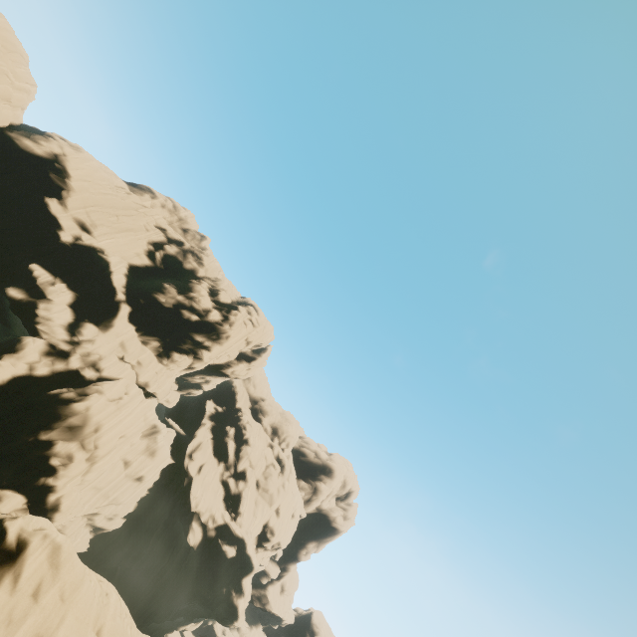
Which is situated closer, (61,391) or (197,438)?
(61,391)

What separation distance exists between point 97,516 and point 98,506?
1.17 meters

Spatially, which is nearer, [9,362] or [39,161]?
[9,362]

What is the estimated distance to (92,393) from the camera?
99.4 ft

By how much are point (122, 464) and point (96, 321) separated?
16336 mm

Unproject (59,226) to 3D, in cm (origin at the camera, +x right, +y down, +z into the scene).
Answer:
(-2964, -1052, 3641)

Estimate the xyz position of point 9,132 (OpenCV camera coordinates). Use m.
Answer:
(-34.14, -20.51, 35.19)

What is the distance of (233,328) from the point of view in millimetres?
44000

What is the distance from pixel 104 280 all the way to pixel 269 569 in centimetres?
7518

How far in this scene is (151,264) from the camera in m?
45.3

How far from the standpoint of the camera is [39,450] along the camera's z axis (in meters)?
28.8

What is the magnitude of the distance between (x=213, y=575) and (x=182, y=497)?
393 inches

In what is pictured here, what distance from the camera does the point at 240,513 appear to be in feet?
150

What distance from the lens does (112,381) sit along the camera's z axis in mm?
31828

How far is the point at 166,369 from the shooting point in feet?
130

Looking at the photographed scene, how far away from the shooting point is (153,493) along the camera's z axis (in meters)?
41.0

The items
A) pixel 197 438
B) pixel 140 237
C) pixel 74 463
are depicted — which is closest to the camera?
pixel 74 463

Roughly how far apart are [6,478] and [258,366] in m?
31.4

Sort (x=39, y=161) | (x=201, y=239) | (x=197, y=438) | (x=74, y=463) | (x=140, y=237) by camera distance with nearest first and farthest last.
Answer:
1. (x=74, y=463)
2. (x=39, y=161)
3. (x=140, y=237)
4. (x=197, y=438)
5. (x=201, y=239)

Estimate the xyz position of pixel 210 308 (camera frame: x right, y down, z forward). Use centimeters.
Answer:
(-1478, -143, 4359)

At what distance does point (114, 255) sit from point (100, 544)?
33430 millimetres

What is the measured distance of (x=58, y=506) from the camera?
1166 inches

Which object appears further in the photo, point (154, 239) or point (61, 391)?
point (154, 239)
